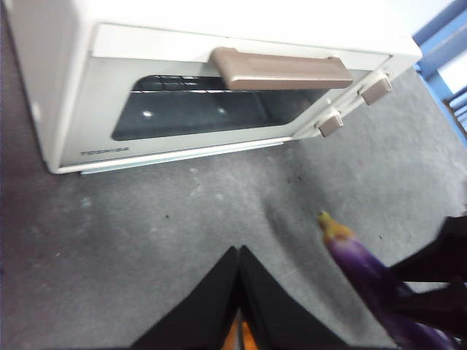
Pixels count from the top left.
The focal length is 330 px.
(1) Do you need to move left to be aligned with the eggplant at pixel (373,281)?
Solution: No.
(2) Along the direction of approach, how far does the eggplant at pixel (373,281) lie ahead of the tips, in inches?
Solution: 5.2 inches along the approach axis.
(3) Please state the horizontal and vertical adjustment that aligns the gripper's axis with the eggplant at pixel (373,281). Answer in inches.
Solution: Shift 4.5 inches to the right and 4.5 inches down.
